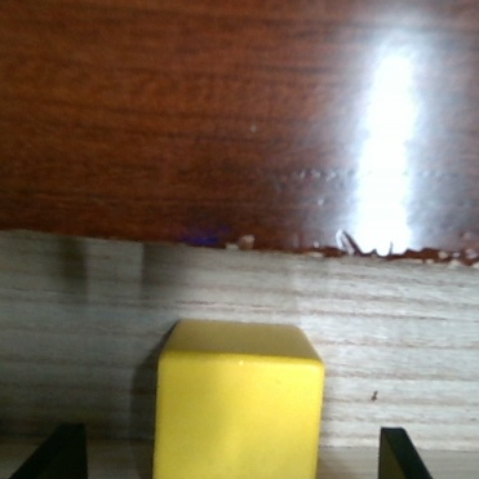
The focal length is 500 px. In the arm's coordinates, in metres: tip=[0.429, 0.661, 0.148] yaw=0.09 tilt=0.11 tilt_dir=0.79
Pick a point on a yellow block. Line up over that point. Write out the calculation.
Yellow block: at (238, 417)
Spot straight below the gripper: (237, 439)
Offset right in the picture ~ 0.000 m
Offset up in the picture ~ 0.012 m
Picture right, in the arm's axes = (cos(yaw), sin(yaw)) = (cos(0.09), sin(0.09)) = (0.996, 0.090)
Picture up, in the arm's axes = (-sin(yaw), cos(yaw)) = (-0.090, 0.996)
Move = offset right * picture right + offset up * picture up = 0.000 * (0.996, 0.090) + 0.012 * (-0.090, 0.996) = (-0.001, 0.012) m
Target = tip + move = (0.429, 0.661) + (-0.001, 0.012) = (0.428, 0.673) m
Length of the move = sqrt((-0.001)**2 + 0.012**2) = 0.012 m
Lined up before moving (within 0.02 m)? 0.012 < 0.02, so yes
